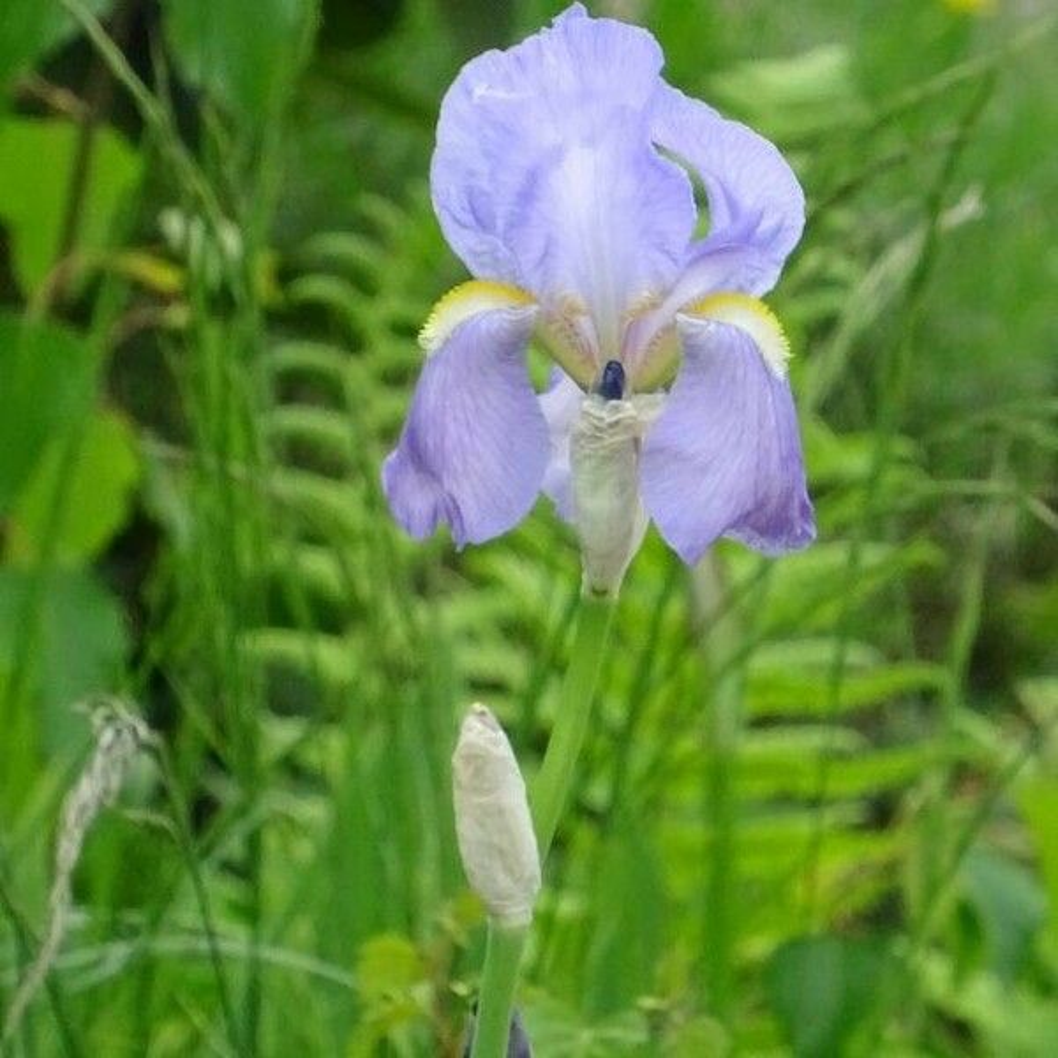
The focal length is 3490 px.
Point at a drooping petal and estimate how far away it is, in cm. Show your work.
Position in the image: (727, 450)
Opposite edges: (711, 321), (736, 538)
Size in the image = sqrt((736 - 711)**2 + (538 - 321)**2) = 218 px
Real size ~ 4.1 cm
Distance = focal length * real size / size in the image = 3490 * 4.1 / 218 = 65.6 cm
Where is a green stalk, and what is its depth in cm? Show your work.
Position in the image: (545, 817)
Opposite edges: (482, 1057), (602, 598)
Size in the image = sqrt((602 - 482)**2 + (1057 - 598)**2) = 474 px
Real size ~ 9.0 cm
Distance = focal length * real size / size in the image = 3490 * 9.0 / 474 = 66.3 cm
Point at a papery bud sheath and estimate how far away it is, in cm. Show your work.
Position in the image: (494, 820)
Opposite edges: (473, 706), (514, 926)
Size in the image = sqrt((514 - 473)**2 + (926 - 706)**2) = 224 px
Real size ~ 4.2 cm
Distance = focal length * real size / size in the image = 3490 * 4.2 / 224 = 65.4 cm
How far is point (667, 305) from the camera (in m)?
0.694
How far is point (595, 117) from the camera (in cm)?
69.7
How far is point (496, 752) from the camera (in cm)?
64.1
